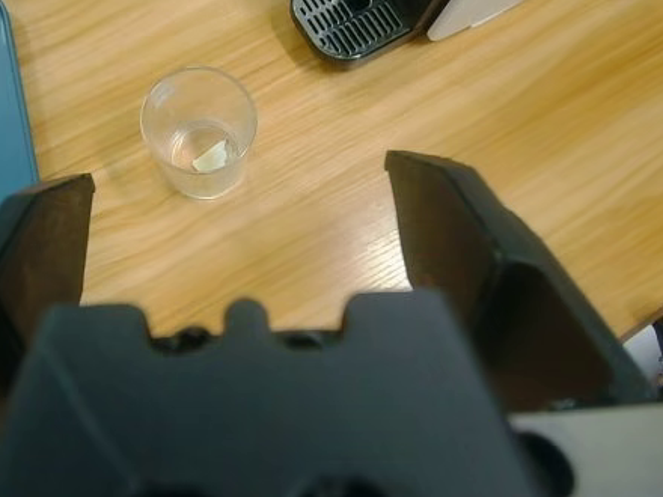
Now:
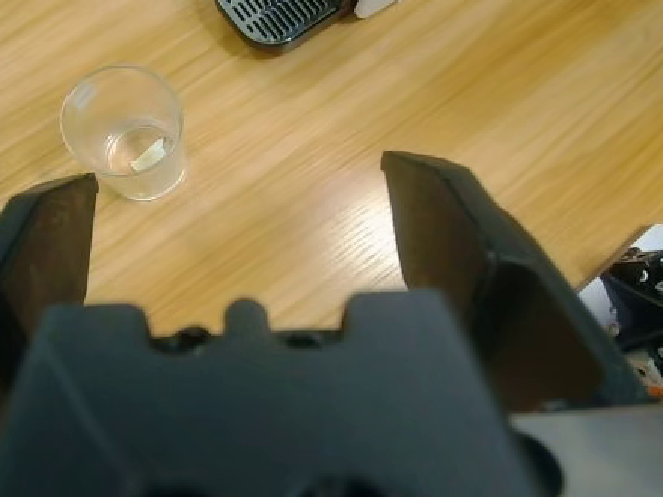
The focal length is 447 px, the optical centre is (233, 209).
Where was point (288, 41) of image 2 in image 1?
[358, 57]
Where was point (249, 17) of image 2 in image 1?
[323, 30]
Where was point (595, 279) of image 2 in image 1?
[648, 327]
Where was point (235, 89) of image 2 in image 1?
[300, 99]
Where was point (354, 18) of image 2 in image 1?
[426, 40]
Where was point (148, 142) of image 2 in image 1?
[210, 143]
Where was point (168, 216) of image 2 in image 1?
[223, 216]
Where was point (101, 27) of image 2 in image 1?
[176, 28]
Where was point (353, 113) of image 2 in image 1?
[415, 134]
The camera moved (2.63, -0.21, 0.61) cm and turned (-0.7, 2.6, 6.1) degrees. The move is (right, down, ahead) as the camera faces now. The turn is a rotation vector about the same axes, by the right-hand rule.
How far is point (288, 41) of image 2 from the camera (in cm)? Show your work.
Same point in image 1: (358, 57)
Lens distortion: small
Corrected for the turn = (358, 57) rotated by (0.7, -2.6, -6.1) degrees = (320, 41)
Parallax in x = 320 - 288 = 32 px
Pixels from centre = 320 - 233 = 87 px
Depth = (focal length * move right - pixels from centre * move ahead) / parallax = (447 * 2.63 - 87 * 0.61) / 32 = (1175.61 - 53.07) / 32 = 1122.54 / 32 = 35.1 cm
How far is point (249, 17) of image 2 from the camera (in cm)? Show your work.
Same point in image 1: (323, 30)
Lens distortion: small
Corrected for the turn = (323, 30) rotated by (0.7, -2.6, -6.1) degrees = (283, 17)
Parallax in x = 283 - 249 = 34 px
Pixels from centre = 283 - 233 = 50 px
Depth = (focal length * move right - pixels from centre * move ahead) / parallax = (447 * 2.63 - 50 * 0.61) / 34 = (1175.61 - 30.5) / 34 = 1145.11 / 34 = 33.7 cm
